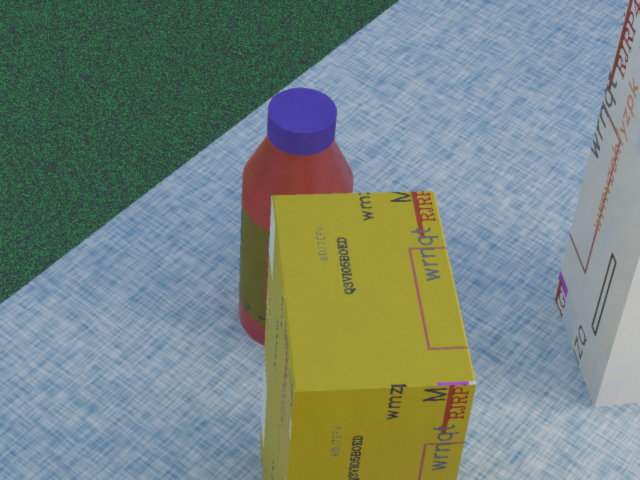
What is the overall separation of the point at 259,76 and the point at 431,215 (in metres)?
1.685

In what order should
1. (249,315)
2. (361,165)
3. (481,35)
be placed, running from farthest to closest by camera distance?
1. (481,35)
2. (361,165)
3. (249,315)

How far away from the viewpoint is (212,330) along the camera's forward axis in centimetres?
74.1

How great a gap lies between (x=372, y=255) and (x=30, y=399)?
0.729ft

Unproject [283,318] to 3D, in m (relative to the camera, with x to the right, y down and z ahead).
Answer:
(-0.013, 0.028, 0.545)

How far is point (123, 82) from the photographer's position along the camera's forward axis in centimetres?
221.3

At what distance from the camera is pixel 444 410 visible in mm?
530

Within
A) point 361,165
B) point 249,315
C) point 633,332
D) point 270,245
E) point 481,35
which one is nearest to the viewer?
point 270,245

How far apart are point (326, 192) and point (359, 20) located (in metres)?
1.710

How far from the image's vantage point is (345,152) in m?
0.836

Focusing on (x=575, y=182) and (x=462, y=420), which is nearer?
(x=462, y=420)

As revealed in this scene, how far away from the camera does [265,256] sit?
692 millimetres

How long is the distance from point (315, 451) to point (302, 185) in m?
0.159

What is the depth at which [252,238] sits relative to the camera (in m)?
0.691

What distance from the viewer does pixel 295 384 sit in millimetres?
515

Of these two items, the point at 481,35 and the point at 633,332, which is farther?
the point at 481,35

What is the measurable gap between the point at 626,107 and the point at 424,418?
7.49 inches

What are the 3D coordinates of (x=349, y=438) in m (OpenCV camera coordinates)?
(0.010, 0.070, 0.536)

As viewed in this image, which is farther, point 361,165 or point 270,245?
point 361,165

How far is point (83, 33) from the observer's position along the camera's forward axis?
2.287 meters

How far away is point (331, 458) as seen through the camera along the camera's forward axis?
54.4 centimetres

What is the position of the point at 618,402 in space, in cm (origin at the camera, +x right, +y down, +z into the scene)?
(14.1, 7.7, 72.0)

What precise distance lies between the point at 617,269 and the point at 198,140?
1.499m
